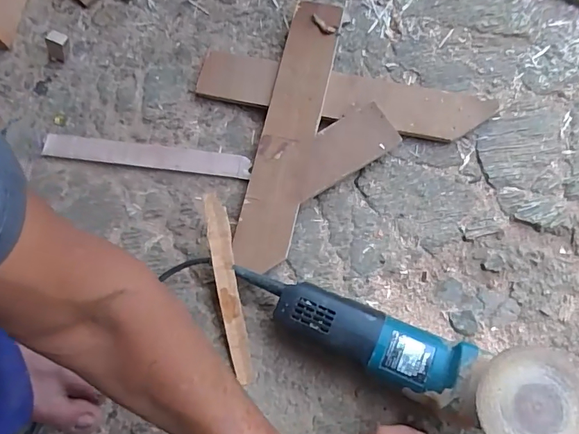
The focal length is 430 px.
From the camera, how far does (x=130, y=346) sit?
306 mm

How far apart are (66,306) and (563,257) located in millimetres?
485

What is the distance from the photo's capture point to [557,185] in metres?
0.484

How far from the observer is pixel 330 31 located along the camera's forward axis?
1.738ft

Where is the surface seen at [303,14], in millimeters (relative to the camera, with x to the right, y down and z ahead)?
(19, -256, 550)

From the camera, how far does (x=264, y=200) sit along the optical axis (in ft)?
1.611

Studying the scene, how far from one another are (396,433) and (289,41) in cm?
45.2

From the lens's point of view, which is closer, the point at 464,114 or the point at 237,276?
the point at 237,276

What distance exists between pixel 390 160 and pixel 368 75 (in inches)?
4.59

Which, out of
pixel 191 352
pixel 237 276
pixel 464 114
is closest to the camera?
pixel 191 352

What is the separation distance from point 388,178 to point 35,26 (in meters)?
0.504

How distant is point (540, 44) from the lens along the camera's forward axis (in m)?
0.539

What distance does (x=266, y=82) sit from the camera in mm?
535

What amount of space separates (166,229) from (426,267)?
301 mm

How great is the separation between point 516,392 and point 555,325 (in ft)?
0.559

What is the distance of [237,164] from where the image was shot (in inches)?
20.66

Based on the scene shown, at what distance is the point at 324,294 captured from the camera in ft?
1.418

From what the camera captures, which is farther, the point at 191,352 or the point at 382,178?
the point at 382,178

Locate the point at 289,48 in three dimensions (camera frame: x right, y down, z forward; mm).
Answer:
(0, -209, 538)

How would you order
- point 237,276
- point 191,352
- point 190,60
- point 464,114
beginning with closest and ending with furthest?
point 191,352 → point 237,276 → point 464,114 → point 190,60

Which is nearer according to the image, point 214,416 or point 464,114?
point 214,416

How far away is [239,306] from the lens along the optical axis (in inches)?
17.91

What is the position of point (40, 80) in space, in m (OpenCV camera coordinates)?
(-0.317, -0.175, 0.571)
